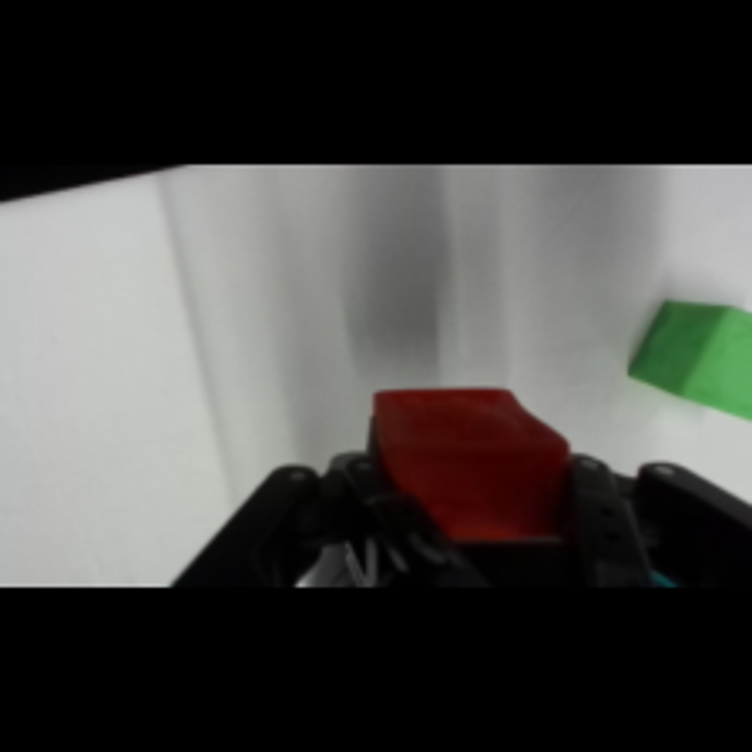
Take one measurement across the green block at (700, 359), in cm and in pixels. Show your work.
Physical size ≈ 5.2 cm
Endpoints: (689, 396), (717, 307)
Apparent size = √((717 − 689)² + (396 − 307)²) = 93 px
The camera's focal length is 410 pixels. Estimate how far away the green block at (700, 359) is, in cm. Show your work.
Depth = focal length × physical size / apparent size = 410 × 5.2 / 93 = 22.9 cm
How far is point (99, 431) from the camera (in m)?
0.297
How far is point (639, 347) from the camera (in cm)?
27.3
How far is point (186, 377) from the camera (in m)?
0.287
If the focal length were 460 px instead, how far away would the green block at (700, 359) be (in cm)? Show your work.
Depth = focal length × physical size / apparent size = 460 × 5.2 / 93 = 25.7 cm
